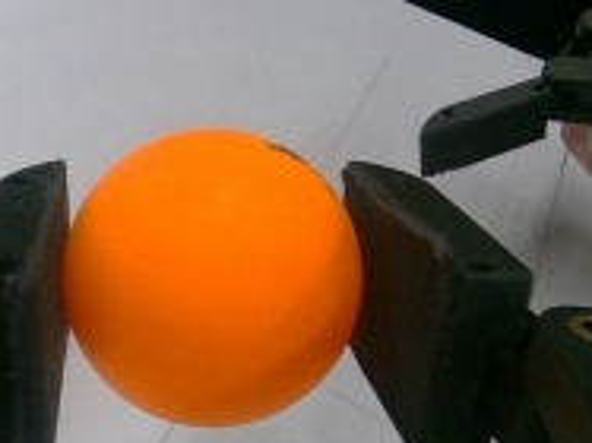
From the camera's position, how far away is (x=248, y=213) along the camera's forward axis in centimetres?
7.6

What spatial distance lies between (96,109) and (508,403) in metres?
0.234

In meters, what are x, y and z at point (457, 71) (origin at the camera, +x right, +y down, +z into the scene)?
(0.078, -0.075, 0.374)

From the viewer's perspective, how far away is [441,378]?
0.243ft

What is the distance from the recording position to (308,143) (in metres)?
0.303

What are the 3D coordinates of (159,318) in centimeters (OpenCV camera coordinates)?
(-1.5, 1.1, 7.5)

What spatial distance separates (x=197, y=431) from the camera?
0.651ft

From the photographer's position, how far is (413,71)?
36.3cm

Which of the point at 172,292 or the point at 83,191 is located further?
the point at 83,191

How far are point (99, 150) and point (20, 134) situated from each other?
31 millimetres

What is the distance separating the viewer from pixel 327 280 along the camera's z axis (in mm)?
80

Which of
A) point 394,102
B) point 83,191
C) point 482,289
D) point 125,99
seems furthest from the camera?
point 394,102

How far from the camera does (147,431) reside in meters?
0.193

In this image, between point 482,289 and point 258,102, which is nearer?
point 482,289

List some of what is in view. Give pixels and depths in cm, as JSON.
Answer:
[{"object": "orange ball", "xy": [213, 276], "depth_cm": 7.4}]

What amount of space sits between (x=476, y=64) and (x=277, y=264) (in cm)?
33.2

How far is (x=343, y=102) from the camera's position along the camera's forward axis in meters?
0.329

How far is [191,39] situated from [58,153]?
10.2 cm
